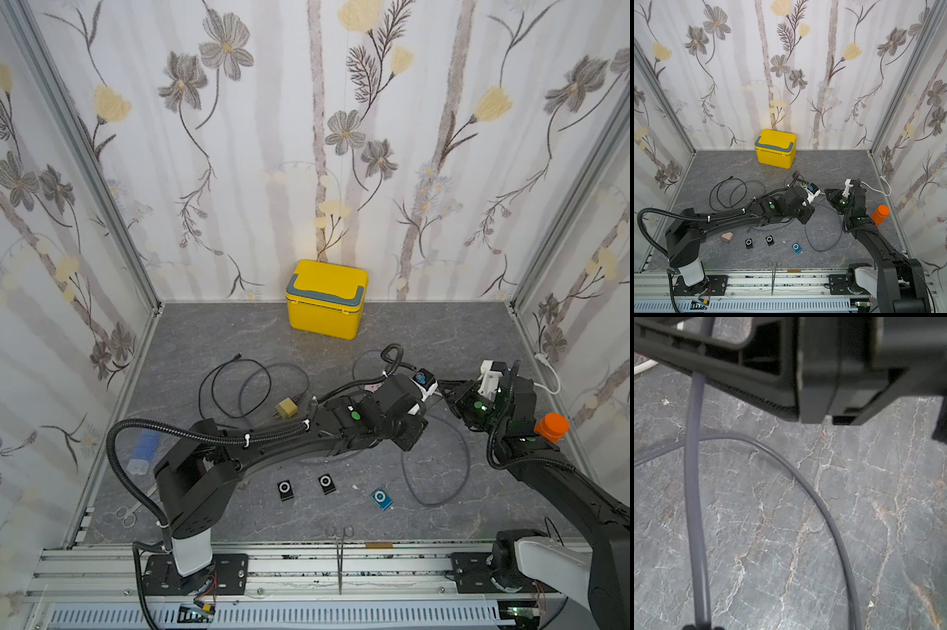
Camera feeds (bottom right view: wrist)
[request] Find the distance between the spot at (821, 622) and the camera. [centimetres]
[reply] The spot at (821, 622) sits about 26.9 centimetres away.
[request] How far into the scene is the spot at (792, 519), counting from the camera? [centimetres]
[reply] It's roughly 28.5 centimetres from the lens.
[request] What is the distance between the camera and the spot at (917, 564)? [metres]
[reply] Maybe 0.321 metres.
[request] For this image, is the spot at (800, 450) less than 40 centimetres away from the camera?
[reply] Yes
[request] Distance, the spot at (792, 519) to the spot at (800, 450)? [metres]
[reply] Approximately 0.062 metres.
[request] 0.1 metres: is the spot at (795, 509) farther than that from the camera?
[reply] Yes
